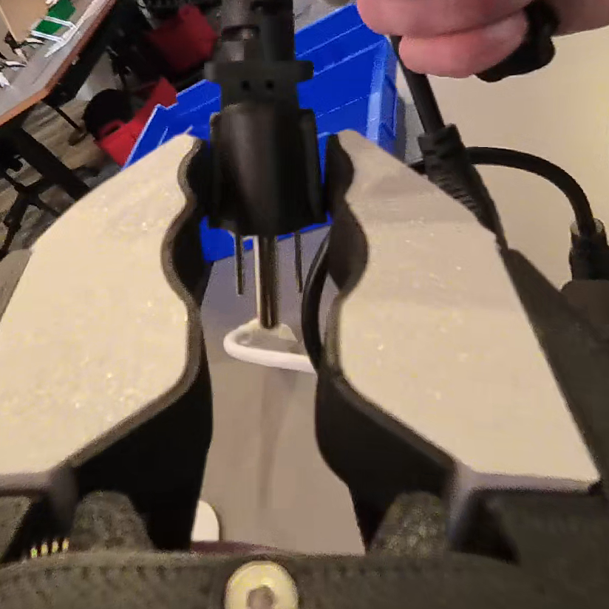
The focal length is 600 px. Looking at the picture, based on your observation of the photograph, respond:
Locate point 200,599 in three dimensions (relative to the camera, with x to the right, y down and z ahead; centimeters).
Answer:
(-0.9, 2.3, 5.4)

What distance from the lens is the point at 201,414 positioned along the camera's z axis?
3.17 inches

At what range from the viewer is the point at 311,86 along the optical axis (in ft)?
2.096

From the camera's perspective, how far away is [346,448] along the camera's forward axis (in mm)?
77

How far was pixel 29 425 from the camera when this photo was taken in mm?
69

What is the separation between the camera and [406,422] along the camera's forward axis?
0.235ft

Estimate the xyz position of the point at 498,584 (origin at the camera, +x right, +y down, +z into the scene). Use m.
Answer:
(0.016, 0.022, 0.057)

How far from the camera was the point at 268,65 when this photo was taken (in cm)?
11.2

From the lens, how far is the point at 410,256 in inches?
3.63

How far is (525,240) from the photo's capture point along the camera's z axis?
424 millimetres

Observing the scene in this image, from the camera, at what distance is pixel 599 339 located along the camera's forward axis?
8.2cm

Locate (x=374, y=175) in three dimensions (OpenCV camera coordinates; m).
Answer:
(0.013, -0.024, 0.108)
